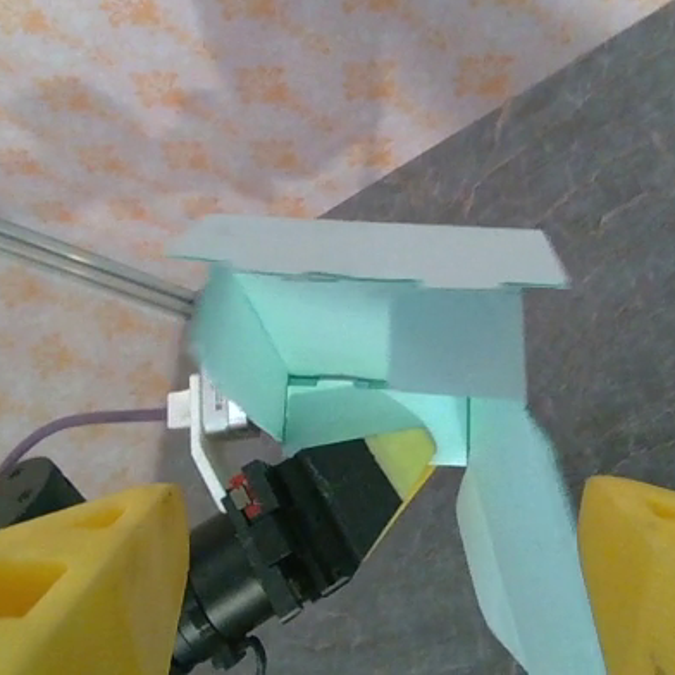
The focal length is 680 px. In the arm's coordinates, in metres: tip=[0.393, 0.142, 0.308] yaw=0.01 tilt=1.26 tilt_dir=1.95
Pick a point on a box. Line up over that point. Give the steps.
Box: at (371, 322)
Where the gripper would land: right of the picture
Gap right in the picture ≈ -0.088 m
Gap up in the picture ≈ 0.100 m
Picture right, in the arm's axes = (cos(yaw), sin(yaw)) = (cos(0.01), sin(0.01)) = (1.000, 0.010)
Picture up, in the arm's axes = (-sin(yaw), cos(yaw)) = (-0.010, 1.000)
Move = gap right × picture right + gap up × picture up = -0.088 × (1.000, 0.010) + 0.100 × (-0.010, 1.000) = (-0.089, 0.099) m
Goal = tip + move = (0.393, 0.142) + (-0.089, 0.099) = (0.304, 0.241) m
Length of the move = √((-0.089)² + 0.099²) = 0.133 m
Already lined up (within 0.02 m)? 0.133 ≥ 0.02, so no
